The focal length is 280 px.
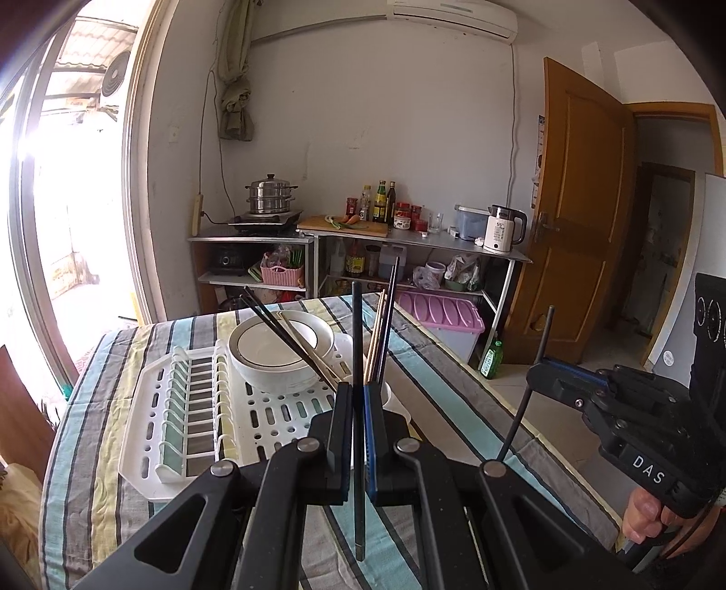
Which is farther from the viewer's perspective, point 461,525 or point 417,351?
point 417,351

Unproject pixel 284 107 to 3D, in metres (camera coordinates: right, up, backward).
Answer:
(-0.474, 1.329, -1.347)

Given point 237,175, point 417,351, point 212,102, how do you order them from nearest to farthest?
1. point 417,351
2. point 212,102
3. point 237,175

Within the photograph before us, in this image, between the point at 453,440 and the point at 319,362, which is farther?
the point at 453,440

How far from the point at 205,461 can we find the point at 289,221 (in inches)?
52.99

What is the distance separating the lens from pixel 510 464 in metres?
0.299

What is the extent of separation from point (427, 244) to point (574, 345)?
4.480 ft

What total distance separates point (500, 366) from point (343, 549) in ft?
5.552

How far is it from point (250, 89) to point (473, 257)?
179.1cm

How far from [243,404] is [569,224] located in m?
1.708

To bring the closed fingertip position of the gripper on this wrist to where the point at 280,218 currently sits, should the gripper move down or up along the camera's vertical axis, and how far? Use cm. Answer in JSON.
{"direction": "up", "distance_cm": 54.6}

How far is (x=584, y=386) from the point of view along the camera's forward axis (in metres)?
0.112

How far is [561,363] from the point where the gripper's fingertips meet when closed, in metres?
0.122

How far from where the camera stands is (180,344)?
1.539 feet

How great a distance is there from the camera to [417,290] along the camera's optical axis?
1706 millimetres

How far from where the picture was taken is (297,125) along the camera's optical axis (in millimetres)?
1411

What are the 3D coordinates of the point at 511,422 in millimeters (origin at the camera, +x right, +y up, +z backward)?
(236, -162, -366)

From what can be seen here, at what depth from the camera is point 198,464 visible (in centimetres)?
26.0

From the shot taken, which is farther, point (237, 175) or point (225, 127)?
point (237, 175)

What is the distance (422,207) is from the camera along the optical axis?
1584 millimetres

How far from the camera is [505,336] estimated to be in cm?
154.5

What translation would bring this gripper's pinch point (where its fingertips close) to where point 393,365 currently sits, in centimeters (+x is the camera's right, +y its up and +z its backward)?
(6.0, -4.8, -35.3)

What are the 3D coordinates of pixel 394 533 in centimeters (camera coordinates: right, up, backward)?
(3.6, -22.4, -22.5)

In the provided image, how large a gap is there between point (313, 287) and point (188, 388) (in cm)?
110.1

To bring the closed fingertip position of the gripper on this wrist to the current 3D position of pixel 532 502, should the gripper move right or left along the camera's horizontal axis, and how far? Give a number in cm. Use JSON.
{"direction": "right", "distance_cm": 4.4}

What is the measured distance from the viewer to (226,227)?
1471 mm

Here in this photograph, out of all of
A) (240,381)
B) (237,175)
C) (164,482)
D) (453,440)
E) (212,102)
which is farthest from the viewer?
(237,175)
